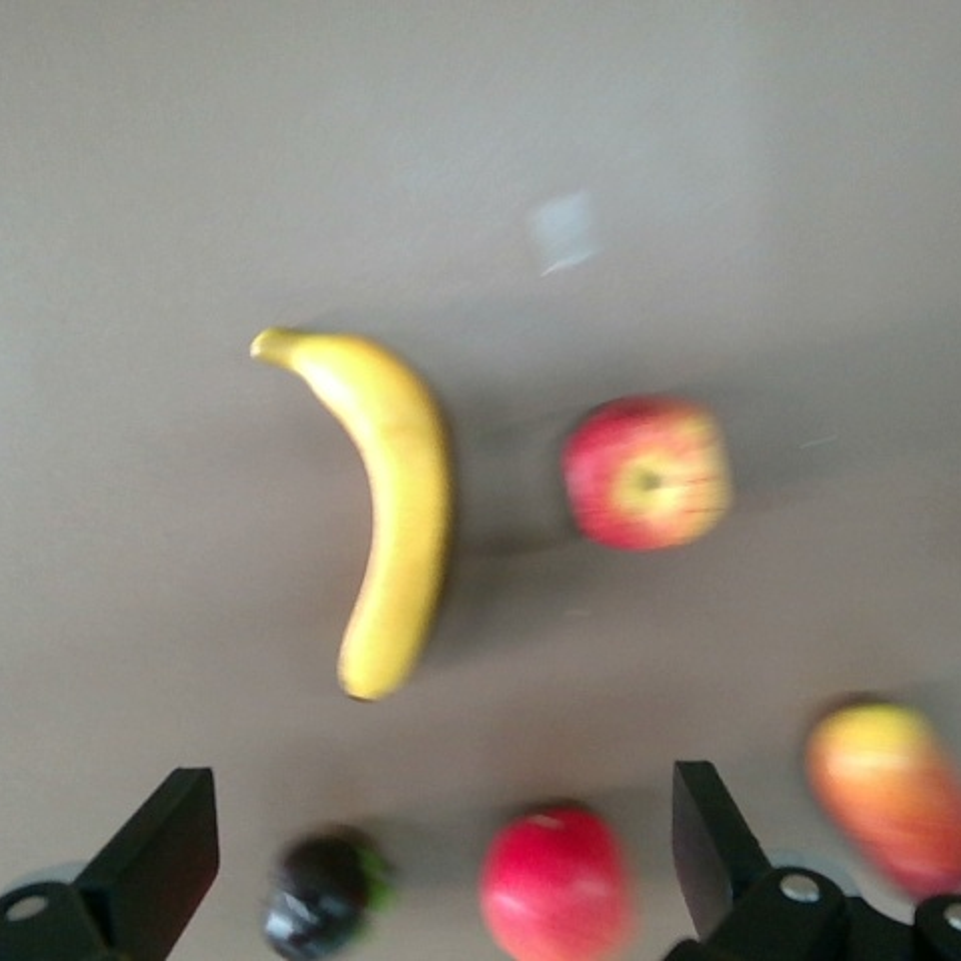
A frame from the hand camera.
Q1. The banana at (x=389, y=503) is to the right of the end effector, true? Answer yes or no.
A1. No

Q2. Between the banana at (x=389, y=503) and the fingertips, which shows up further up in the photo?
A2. In the photo, the banana at (x=389, y=503) appears further up.

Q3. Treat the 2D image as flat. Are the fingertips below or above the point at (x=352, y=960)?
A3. The fingertips appear above the point at (x=352, y=960) in the 2D image.

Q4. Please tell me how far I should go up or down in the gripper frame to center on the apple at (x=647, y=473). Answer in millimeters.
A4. The up/down offset of the apple at (x=647, y=473) from the tool axis, in the end effector's frame, is 54 mm up.

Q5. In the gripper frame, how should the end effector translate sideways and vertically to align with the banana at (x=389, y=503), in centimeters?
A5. To line the gripper up with the banana at (x=389, y=503) in its own frame, it should move 4.1 cm to the left and 3.8 cm up.

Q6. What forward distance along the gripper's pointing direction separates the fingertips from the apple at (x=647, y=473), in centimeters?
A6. Roughly 17.1 cm.

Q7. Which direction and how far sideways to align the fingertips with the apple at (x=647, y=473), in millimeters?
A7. 73 mm to the right to line up with the apple at (x=647, y=473).

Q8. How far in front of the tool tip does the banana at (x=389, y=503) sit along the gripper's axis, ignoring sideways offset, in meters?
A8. 0.204 m forward.

